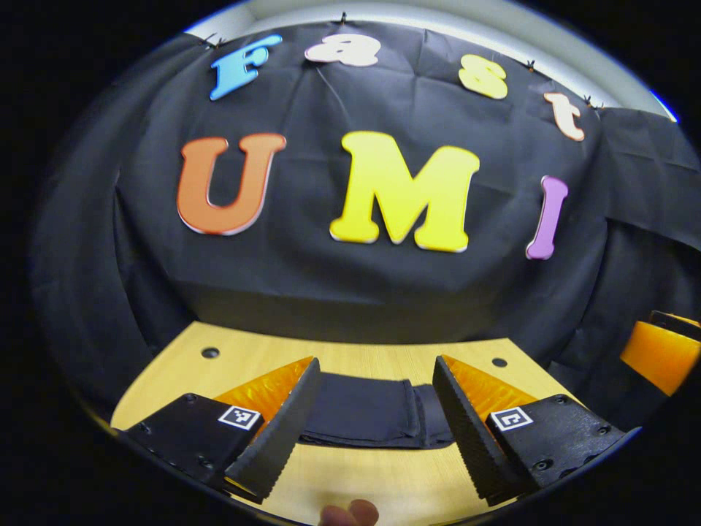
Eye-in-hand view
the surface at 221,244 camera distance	50 centimeters
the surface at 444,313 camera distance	57 centimeters
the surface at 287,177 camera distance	47 centimeters
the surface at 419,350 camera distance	58 centimeters
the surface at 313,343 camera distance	58 centimeters
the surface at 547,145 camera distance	41 centimeters
